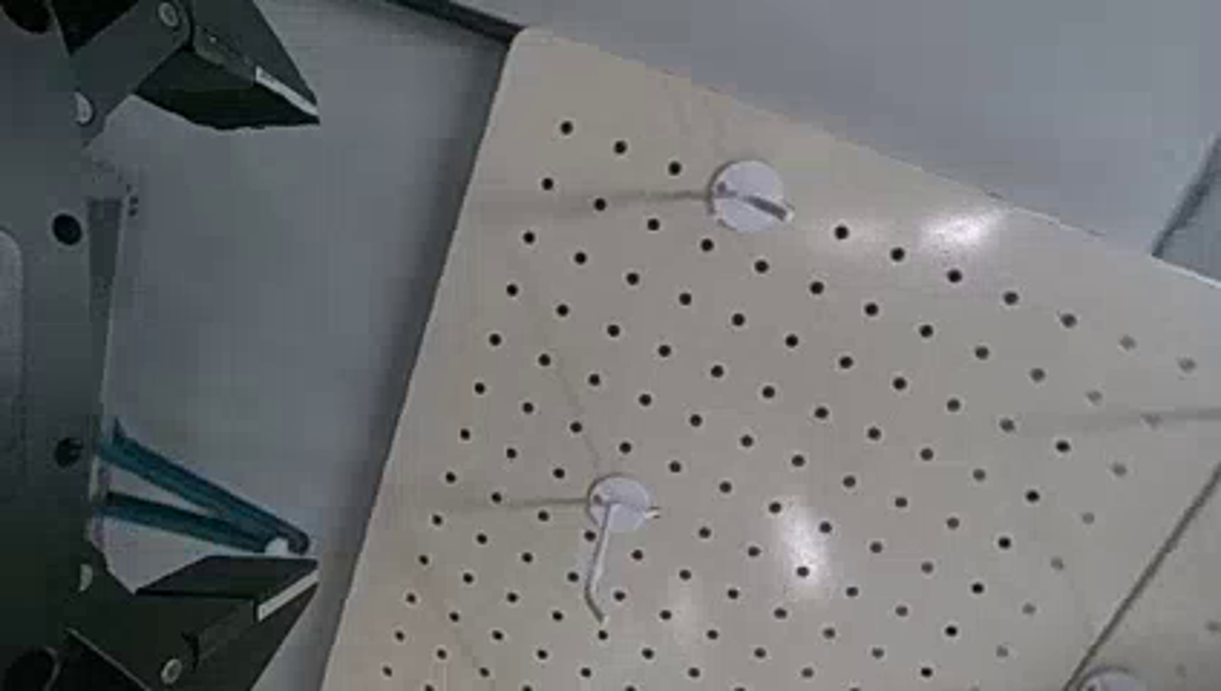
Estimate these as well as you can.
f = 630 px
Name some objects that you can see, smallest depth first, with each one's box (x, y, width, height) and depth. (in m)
white plastic hook: [708, 161, 87, 72]; 0.299 m
white pegboard: [328, 32, 893, 659]; 0.325 m
white plastic hook: [585, 475, 74, 150]; 0.342 m

